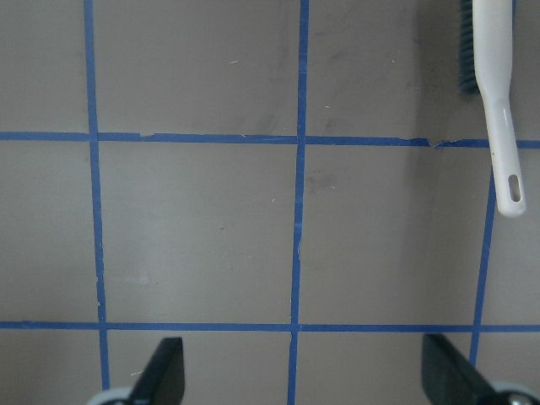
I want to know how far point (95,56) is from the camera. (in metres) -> 0.446 metres
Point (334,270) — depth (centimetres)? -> 49.5 centimetres
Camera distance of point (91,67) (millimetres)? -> 448 millimetres
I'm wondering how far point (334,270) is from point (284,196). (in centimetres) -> 11.4 centimetres
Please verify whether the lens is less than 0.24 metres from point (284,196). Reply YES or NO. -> NO
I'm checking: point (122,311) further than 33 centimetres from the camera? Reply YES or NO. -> YES
